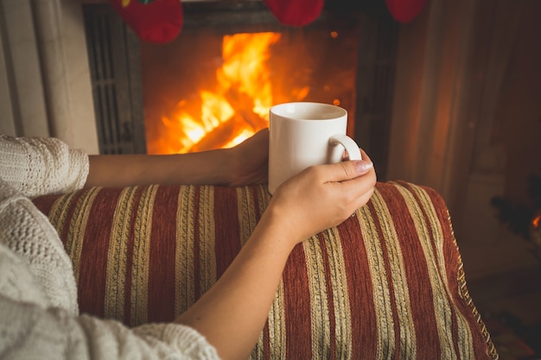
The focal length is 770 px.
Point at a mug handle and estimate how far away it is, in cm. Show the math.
Pixel: (345, 146)
Edges: (329, 143), (359, 153)
Size in pixels = √((359 - 329)² + (153 - 143)²) = 32 px
True size ≈ 3.3 cm
Depth = focal length × true size / size in pixels = 770 × 3.3 / 32 = 79.4 cm
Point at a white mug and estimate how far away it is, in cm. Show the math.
Pixel: (306, 139)
Edges: (269, 156), (346, 119)
Size in pixels = √((346 - 269)² + (156 - 119)²) = 85 px
True size ≈ 9.2 cm
Depth = focal length × true size / size in pixels = 770 × 9.2 / 85 = 83.3 cm
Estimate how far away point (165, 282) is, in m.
0.82
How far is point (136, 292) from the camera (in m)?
0.81
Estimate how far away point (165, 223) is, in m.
0.84
